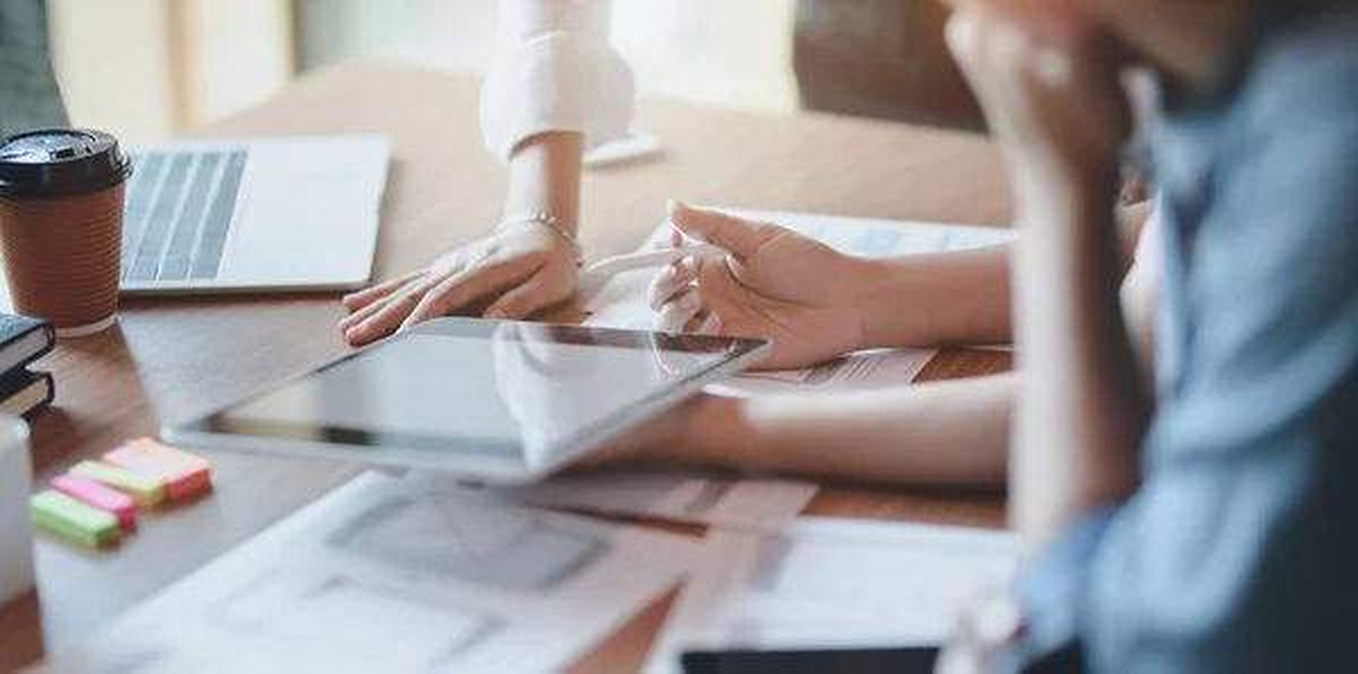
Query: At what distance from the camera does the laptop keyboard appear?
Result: 5.3 ft
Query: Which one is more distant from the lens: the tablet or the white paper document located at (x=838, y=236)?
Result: the white paper document
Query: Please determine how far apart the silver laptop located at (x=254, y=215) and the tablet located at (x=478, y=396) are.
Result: 1.3 ft
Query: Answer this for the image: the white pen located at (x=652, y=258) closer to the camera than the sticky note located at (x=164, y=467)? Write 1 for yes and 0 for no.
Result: 0
